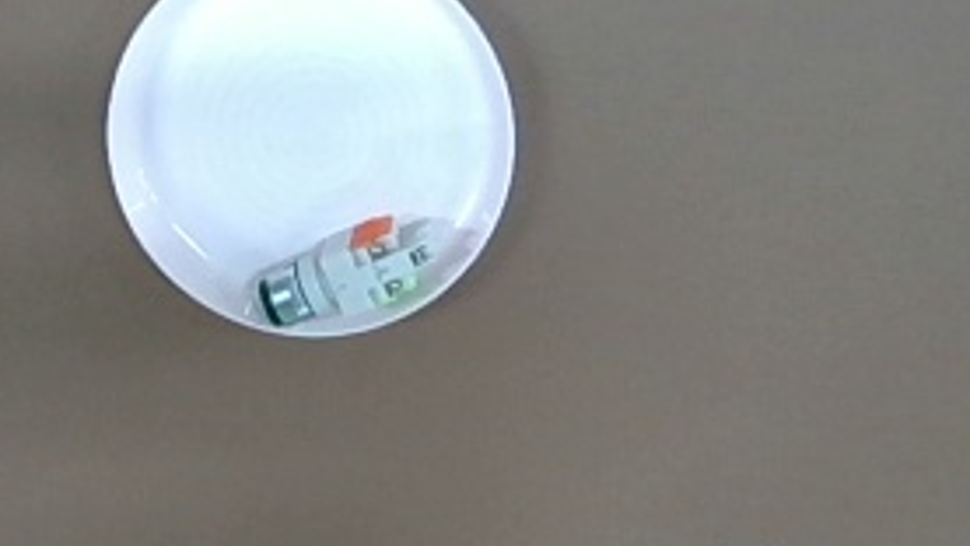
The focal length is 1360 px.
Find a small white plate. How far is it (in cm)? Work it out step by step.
Pixel: (306, 89)
Opposite edges: (106, 136), (513, 136)
Apparent span = 513 − 106 = 407 px
True span ≈ 18.4 cm
Depth = focal length × true span / apparent span = 1360 × 18.4 / 407 = 61.5 cm
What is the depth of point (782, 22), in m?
0.61
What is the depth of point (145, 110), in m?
0.62
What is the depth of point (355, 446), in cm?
65.5
